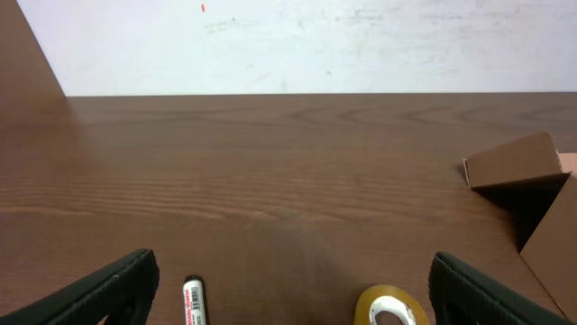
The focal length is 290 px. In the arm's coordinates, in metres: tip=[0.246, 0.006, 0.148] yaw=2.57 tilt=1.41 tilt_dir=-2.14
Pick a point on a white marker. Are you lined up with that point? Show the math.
White marker: pixel (193, 288)
Going straight down, the gripper lands: below the image
Offset right in the image ≈ -0.087 m
Offset up in the image ≈ 0.084 m
Image right, in the arm's axes = (cos(yaw), sin(yaw)) = (cos(2.57), sin(2.57)) = (-0.841, 0.541)
Image up, in the arm's axes = (-sin(yaw), cos(yaw)) = (-0.541, -0.841)
Move = offset right · image right + offset up · image up = -0.087 · (-0.841, 0.541) + 0.084 · (-0.541, -0.841) = (0.028, -0.118) m
Target = tip + move = (0.246, 0.006) + (0.028, -0.118) = (0.274, -0.112) m
Distance to move = √(0.028² + (-0.118)²) = 0.121 m
Lined up (within 0.02 m)? 0.121 ≥ 0.02, so no
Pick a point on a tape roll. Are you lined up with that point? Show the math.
Tape roll: pixel (383, 298)
Going straight down, the gripper lands: below the image
Offset right in the image ≈ 0.070 m
Offset up in the image ≈ 0.069 m
Image right, in the arm's axes = (cos(yaw), sin(yaw)) = (cos(2.57), sin(2.57)) = (-0.841, 0.541)
Image up, in the arm's axes = (-sin(yaw), cos(yaw)) = (-0.541, -0.841)
Move = offset right · image right + offset up · image up = 0.070 · (-0.841, 0.541) + 0.069 · (-0.541, -0.841) = (-0.096, -0.020) m
Target = tip + move = (0.246, 0.006) + (-0.096, -0.020) = (0.150, -0.014) m
Distance to move = √((-0.096)² + (-0.020)²) = 0.098 m
Lined up (within 0.02 m)? 0.098 ≥ 0.02, so no
